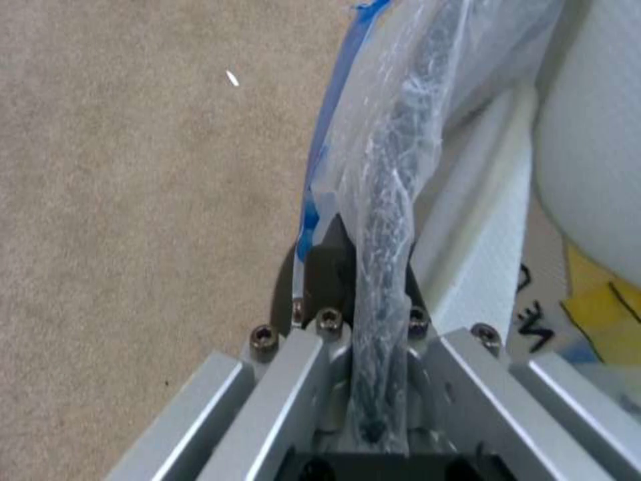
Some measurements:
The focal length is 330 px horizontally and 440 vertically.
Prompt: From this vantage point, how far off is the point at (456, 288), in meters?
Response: Approximately 0.149 m.

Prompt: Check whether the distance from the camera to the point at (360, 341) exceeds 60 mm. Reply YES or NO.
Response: YES

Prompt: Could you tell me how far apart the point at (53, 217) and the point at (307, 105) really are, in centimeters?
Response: Roughly 36.5 cm.

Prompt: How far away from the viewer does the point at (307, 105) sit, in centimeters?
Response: It's 52.7 cm away.

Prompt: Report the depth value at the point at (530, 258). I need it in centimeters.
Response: That's 23.3 cm.

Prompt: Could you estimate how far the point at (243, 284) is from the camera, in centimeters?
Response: Its depth is about 43.3 cm.

